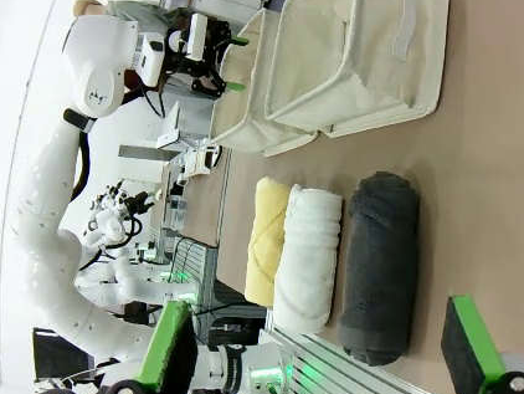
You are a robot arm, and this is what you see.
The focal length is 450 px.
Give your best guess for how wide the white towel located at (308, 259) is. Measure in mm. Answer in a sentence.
The estimated width of the white towel located at (308, 259) is 78 mm.
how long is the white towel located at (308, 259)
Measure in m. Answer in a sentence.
A ruler laid along the white towel located at (308, 259) would read about 0.207 m.
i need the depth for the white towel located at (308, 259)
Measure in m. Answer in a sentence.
The white towel located at (308, 259) appears at a camera distance of 0.626 m.
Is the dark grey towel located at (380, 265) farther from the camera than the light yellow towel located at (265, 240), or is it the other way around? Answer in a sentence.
Of the dark grey towel located at (380, 265) and the light yellow towel located at (265, 240), the one farther from the camera is the light yellow towel.
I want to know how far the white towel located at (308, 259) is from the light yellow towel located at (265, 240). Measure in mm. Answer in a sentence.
The direct distance between the white towel located at (308, 259) and the light yellow towel located at (265, 240) works out to 170 mm.
